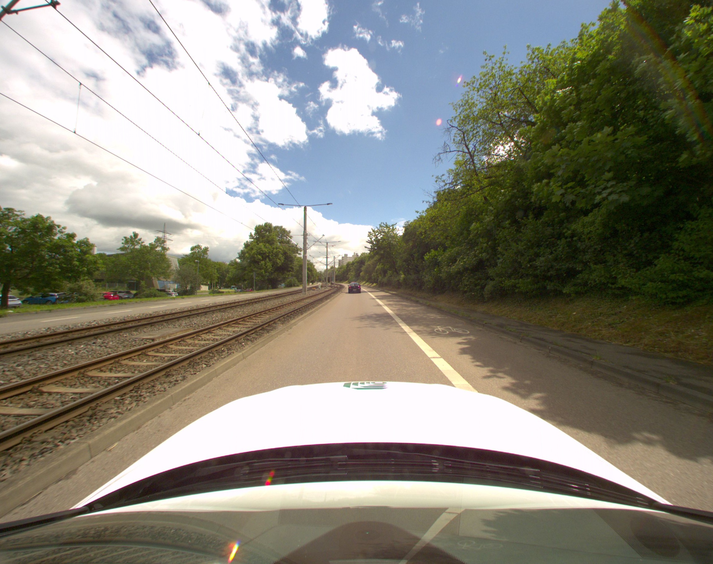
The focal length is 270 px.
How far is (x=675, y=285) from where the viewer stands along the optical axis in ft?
19.0

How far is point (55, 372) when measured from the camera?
4.68 meters

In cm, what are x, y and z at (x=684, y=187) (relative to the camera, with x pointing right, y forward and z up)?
(700, 579, 198)

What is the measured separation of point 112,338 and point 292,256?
5328cm

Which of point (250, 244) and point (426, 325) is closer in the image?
point (426, 325)

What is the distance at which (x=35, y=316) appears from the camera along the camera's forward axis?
14582 mm

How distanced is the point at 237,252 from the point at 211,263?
1761 centimetres

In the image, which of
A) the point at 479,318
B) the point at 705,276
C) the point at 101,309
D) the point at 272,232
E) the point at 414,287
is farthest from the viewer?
the point at 272,232

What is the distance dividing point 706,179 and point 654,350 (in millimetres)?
4472

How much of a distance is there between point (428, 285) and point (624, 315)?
48.1 feet

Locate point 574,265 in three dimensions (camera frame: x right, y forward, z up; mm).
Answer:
(6466, 8105, 456)

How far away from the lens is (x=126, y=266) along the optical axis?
44.7 m

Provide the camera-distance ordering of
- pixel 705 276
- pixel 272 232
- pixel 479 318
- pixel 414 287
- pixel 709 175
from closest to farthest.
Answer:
pixel 705 276 → pixel 709 175 → pixel 479 318 → pixel 414 287 → pixel 272 232

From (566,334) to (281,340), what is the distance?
7307mm

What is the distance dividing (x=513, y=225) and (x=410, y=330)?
7189 millimetres

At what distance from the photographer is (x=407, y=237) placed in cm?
2709

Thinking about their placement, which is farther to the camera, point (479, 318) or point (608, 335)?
point (479, 318)

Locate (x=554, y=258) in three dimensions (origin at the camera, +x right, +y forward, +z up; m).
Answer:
(6.40, 8.83, 0.71)

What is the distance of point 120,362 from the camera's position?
5.36 meters

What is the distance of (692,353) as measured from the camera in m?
4.48

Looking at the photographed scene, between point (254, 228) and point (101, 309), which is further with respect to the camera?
point (254, 228)

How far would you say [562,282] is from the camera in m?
8.97

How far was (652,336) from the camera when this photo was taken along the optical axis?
529 centimetres
